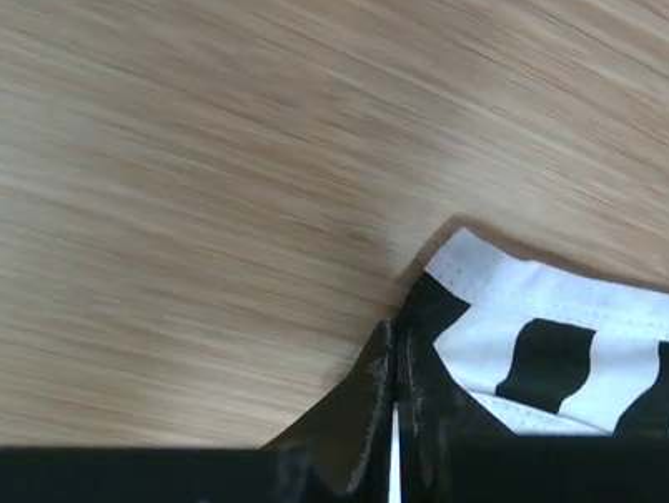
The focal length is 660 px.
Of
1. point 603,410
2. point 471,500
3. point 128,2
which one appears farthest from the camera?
point 603,410

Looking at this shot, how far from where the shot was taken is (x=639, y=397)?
6.49 inches

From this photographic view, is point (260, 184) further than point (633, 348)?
No

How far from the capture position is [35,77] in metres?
0.12

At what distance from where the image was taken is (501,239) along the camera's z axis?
0.14 m

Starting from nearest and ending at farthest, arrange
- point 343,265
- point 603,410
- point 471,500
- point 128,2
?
point 471,500, point 128,2, point 343,265, point 603,410

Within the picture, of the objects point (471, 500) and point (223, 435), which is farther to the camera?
point (223, 435)

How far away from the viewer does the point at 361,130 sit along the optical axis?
0.432ft

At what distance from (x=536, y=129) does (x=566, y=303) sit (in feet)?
0.14

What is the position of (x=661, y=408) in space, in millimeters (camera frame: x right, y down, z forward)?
(89, 43, 167)

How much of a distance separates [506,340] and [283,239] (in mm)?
59

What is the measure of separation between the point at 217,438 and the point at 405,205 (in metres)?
0.07

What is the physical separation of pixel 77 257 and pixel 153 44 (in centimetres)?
4.6

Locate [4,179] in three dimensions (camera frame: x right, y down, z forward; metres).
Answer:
(-0.061, -0.014, 0.129)

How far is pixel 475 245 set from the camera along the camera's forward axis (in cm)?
14.4

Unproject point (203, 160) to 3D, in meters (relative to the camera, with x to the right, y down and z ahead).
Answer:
(-0.025, -0.018, 0.131)

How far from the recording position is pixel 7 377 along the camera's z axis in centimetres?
14.7

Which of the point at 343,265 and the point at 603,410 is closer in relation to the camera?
the point at 343,265

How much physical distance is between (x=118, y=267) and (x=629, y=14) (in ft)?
0.38

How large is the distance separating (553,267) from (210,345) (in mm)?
80

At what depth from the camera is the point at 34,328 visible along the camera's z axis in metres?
0.14

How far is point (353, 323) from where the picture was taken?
15.1 centimetres

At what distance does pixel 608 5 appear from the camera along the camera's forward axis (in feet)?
0.41
